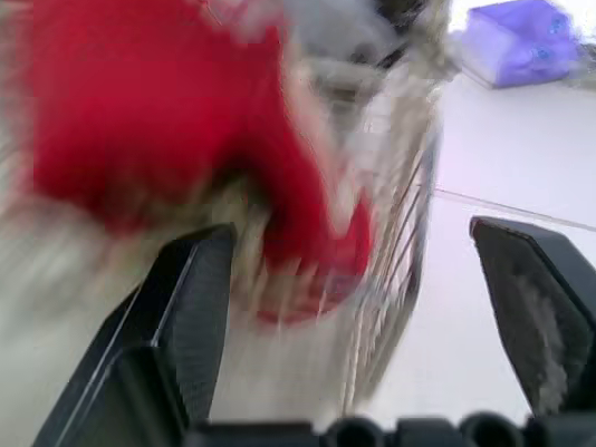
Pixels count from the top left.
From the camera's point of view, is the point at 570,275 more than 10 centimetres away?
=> no
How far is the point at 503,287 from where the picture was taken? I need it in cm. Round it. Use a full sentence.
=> Looking through the camera, the point at 503,287 is about 8 centimetres away.
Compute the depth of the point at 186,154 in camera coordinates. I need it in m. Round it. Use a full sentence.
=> The point at 186,154 is at a depth of 0.09 metres.
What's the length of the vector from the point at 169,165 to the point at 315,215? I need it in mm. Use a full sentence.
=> In the real scene, the point at 169,165 and the point at 315,215 are separated by 35 millimetres, point to point.
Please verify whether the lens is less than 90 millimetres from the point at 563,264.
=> yes
